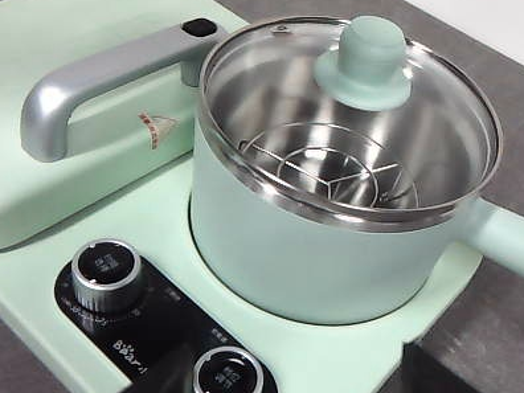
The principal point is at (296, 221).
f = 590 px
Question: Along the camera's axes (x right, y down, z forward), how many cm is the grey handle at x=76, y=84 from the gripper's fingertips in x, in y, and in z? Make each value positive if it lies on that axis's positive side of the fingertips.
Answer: (-11.3, -9.9, 18.0)

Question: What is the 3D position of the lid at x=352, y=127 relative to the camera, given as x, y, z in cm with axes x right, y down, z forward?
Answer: (3.5, -5.8, 37.1)

